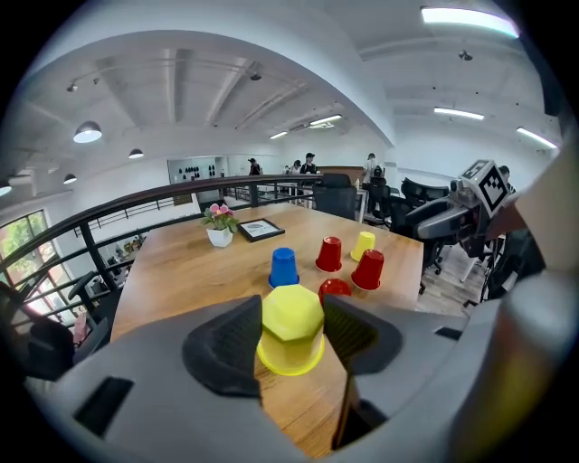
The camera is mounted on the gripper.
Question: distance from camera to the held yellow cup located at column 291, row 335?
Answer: 73 millimetres

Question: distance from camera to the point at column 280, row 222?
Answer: 697 millimetres

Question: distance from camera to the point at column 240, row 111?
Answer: 3644 millimetres

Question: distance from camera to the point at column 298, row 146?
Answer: 5448 millimetres

